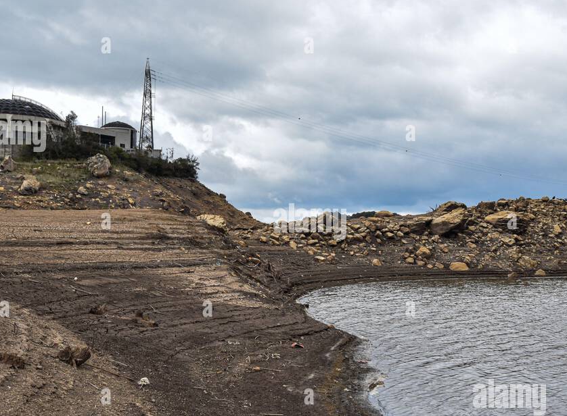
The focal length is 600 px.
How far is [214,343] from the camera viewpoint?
50.7ft

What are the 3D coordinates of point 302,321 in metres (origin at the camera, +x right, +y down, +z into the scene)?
(0.60, 3.67, 19.10)

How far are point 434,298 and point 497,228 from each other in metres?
24.2

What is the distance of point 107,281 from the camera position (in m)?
18.5

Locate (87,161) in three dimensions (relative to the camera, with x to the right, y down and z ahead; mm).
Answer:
(-13709, -3186, 43203)

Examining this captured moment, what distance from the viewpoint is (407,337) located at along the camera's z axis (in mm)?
18863

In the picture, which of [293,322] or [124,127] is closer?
[293,322]

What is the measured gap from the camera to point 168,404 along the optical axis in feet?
33.3

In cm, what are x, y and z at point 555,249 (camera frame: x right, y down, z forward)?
(2271, 346, 4905)

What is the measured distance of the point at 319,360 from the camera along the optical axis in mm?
15226

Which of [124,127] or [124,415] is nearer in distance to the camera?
[124,415]

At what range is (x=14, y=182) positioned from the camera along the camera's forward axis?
36.6 meters

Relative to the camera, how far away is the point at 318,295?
29.9 meters

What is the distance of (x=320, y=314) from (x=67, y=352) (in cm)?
1408

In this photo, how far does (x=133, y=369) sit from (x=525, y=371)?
9275mm

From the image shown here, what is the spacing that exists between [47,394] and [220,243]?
19613 millimetres

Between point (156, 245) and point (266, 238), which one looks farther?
point (266, 238)

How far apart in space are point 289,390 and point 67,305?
6.38 m

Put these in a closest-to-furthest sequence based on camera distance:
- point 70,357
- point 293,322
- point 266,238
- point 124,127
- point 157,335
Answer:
point 70,357
point 157,335
point 293,322
point 266,238
point 124,127

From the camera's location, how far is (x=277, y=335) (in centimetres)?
1707

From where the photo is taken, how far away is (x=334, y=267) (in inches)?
1507

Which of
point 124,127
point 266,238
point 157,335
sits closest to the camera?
point 157,335

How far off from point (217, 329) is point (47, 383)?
764 cm
